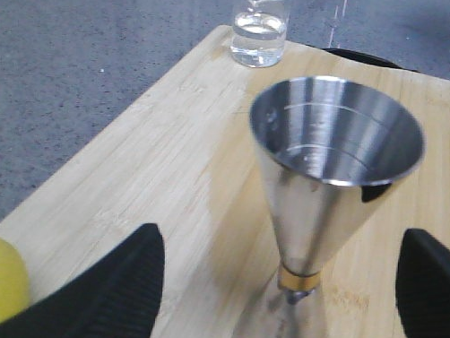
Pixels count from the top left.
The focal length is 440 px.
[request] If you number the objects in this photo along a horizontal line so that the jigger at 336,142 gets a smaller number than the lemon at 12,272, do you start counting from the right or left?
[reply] Right
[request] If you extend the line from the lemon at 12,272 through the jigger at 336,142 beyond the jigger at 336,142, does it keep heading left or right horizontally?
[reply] Right
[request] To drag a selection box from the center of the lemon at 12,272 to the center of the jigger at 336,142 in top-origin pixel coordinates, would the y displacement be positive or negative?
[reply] Negative
